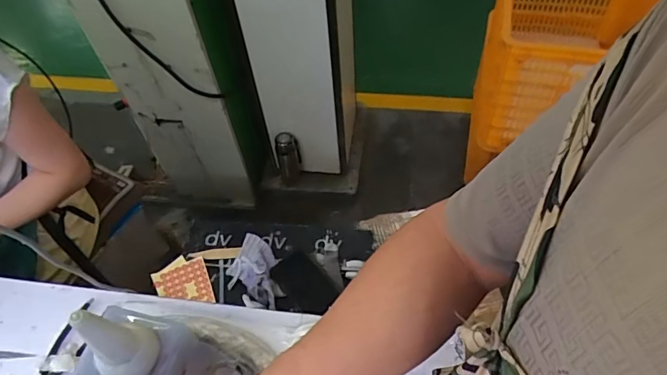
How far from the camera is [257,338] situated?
2.251 ft

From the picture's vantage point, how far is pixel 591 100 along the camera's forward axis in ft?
0.890

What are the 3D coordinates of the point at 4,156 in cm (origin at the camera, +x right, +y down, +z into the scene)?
(-58.9, -5.5, 83.9)

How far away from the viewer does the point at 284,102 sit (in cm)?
147.3

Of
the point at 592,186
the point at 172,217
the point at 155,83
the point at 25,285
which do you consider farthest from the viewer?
the point at 172,217

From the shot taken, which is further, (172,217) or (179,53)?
(172,217)

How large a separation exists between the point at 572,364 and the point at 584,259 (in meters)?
0.049

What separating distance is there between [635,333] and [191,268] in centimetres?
81.1

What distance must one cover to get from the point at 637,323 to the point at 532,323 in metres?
0.067

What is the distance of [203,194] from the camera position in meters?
1.715

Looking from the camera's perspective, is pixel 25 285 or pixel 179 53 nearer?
pixel 25 285

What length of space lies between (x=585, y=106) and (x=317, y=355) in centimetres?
24.4

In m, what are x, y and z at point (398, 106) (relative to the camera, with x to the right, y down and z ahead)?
(0.276, -0.345, 2.016)

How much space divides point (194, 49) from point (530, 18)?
1082 mm

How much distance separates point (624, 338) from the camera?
0.633 ft

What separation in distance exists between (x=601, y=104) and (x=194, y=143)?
4.568 feet

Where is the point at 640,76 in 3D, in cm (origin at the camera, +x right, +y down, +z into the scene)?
(15.3, -5.6, 23.6)

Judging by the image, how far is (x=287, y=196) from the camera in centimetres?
171.4

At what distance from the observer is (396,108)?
2022 mm

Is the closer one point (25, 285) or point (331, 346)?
point (331, 346)

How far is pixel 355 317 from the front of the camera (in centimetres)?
36.3

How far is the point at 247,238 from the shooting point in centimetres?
89.5

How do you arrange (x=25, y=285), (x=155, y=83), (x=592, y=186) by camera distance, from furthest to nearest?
(x=155, y=83) > (x=25, y=285) > (x=592, y=186)
